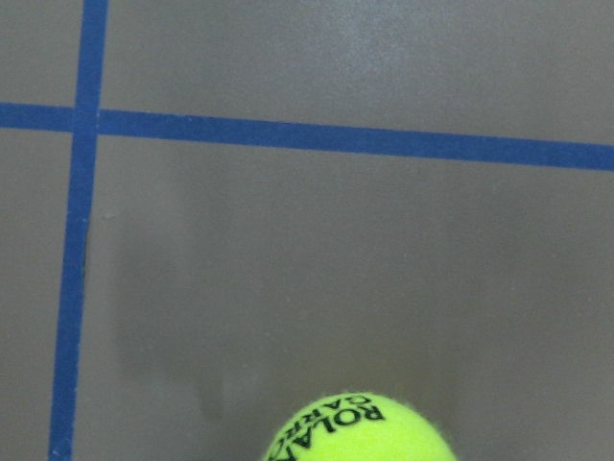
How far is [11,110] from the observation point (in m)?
0.180

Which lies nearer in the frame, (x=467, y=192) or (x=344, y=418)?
(x=344, y=418)

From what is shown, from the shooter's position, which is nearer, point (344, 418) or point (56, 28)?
point (344, 418)

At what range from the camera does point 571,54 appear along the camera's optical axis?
0.174 metres

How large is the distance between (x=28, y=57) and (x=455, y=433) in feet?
0.754

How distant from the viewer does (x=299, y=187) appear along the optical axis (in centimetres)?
17.7

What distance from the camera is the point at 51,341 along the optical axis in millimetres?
181

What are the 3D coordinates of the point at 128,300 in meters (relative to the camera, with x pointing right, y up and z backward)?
(-0.073, -0.029, -0.180)

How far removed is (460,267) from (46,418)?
18.0cm

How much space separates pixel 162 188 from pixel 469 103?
0.127 meters

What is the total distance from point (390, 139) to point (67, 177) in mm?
131

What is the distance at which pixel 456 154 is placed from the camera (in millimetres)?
176

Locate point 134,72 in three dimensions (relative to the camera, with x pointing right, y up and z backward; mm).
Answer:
(-69, 63, -178)

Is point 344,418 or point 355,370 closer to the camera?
point 344,418

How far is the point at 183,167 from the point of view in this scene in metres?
0.178

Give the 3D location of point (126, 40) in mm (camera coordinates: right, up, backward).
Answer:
(-73, 76, -178)

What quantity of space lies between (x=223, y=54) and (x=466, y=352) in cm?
15.4

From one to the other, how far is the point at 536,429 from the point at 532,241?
0.248 feet

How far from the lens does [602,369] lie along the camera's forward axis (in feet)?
0.577

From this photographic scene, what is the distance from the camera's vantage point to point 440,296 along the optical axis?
177 mm

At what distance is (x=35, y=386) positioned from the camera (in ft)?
0.594
